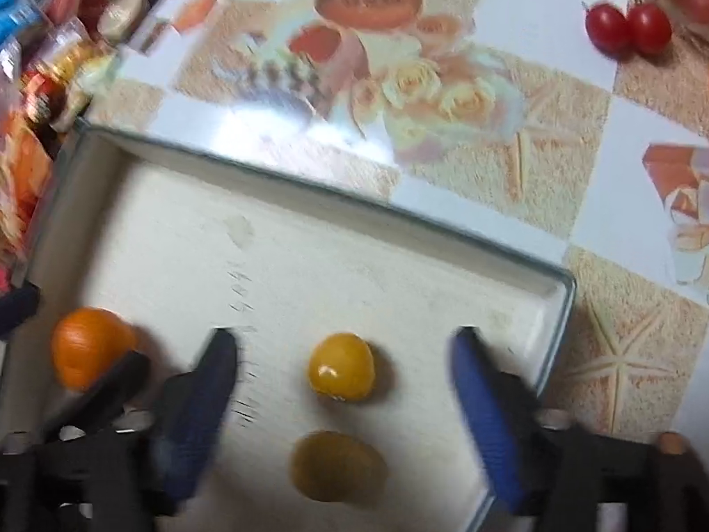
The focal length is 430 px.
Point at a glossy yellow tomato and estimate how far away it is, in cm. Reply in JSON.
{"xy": [339, 370], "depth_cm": 12.4}
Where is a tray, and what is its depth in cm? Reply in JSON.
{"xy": [181, 241], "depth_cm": 17.3}
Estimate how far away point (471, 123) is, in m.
0.152
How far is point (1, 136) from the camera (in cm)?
38.7
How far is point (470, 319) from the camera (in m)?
0.135
